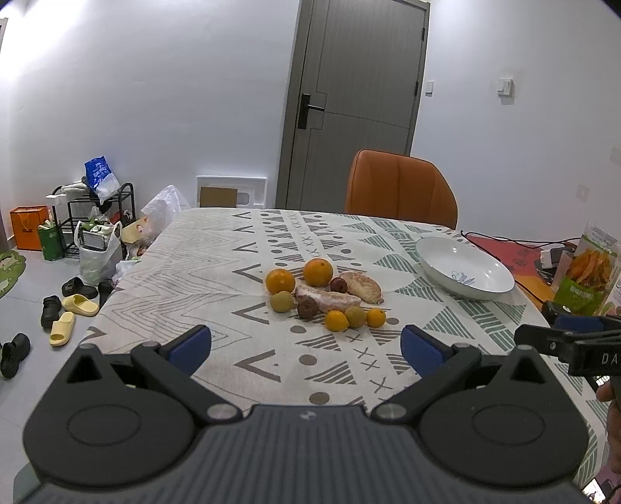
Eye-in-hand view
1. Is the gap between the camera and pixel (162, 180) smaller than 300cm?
Yes.
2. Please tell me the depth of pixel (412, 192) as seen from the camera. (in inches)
Around 39in.
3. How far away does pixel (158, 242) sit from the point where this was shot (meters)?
Around 0.46m.
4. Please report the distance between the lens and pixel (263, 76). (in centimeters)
Around 148cm.
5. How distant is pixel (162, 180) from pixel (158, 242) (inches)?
Around 58in.
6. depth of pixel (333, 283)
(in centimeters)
Around 39cm.
